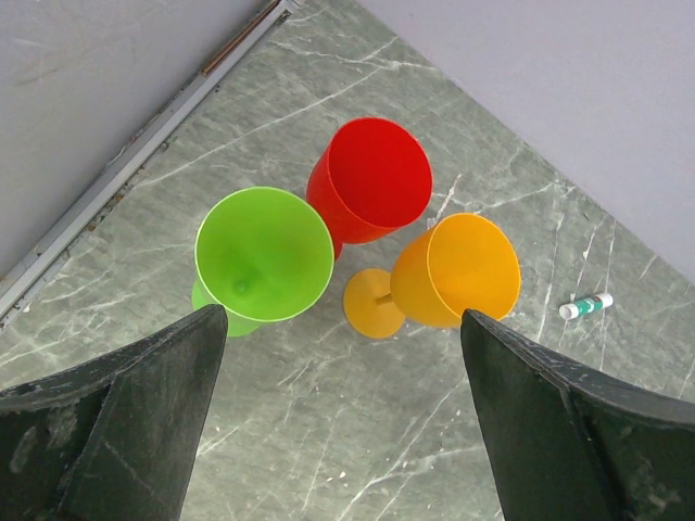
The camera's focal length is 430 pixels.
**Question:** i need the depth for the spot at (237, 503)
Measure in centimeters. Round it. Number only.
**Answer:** 36

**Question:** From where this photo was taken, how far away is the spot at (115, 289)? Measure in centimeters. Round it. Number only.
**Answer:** 37

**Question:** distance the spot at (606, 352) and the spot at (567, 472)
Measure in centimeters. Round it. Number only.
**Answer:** 58

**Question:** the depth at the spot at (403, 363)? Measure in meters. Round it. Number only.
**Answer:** 0.45

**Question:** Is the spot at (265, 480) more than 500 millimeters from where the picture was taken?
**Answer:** No.

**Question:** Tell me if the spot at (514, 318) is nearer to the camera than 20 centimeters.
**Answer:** No.

